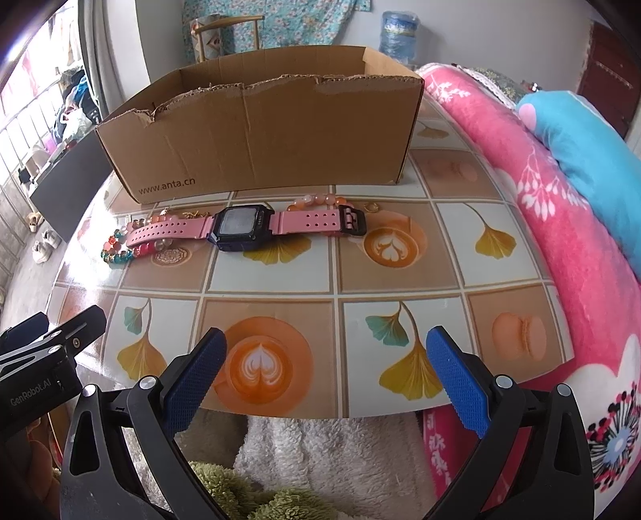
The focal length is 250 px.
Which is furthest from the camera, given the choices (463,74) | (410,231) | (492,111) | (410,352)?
(463,74)

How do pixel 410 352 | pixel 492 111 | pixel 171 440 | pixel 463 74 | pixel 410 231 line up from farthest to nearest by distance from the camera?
pixel 463 74, pixel 492 111, pixel 410 231, pixel 410 352, pixel 171 440

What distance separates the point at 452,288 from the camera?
0.559ft

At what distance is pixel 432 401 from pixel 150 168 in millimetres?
303

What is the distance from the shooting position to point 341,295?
16.9cm

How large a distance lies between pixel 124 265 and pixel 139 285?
0.127ft

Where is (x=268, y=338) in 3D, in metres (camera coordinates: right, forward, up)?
(-0.038, 0.153, -0.045)

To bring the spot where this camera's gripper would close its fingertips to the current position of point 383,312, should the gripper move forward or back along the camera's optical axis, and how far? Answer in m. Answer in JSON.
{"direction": "forward", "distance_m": 0.034}

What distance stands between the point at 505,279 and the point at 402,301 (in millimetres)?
99

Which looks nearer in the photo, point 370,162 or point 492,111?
point 370,162

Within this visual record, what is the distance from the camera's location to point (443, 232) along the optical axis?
19.8cm

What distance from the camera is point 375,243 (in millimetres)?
192

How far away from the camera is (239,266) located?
0.596 feet

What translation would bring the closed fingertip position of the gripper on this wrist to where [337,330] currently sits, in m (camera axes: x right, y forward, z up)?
(0.005, 0.027, -0.003)

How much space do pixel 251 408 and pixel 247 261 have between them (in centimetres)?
10.7

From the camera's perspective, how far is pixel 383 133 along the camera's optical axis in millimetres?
179

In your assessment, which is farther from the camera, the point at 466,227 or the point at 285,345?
the point at 466,227

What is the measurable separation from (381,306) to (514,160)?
325 mm

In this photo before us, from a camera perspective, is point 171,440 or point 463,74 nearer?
point 171,440

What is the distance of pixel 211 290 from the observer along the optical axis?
0.170 metres

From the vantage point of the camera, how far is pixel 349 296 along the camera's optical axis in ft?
0.555

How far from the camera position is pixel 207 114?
149 millimetres

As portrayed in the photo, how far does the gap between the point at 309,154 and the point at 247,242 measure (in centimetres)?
9.0

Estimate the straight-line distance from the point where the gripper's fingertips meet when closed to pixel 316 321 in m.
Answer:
0.032

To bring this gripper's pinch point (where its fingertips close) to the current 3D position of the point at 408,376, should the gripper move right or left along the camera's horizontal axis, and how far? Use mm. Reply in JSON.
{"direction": "right", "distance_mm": 49}

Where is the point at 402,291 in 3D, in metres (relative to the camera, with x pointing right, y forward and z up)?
(0.053, 0.171, -0.017)

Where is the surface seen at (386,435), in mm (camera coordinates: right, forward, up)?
(40, 139, -114)
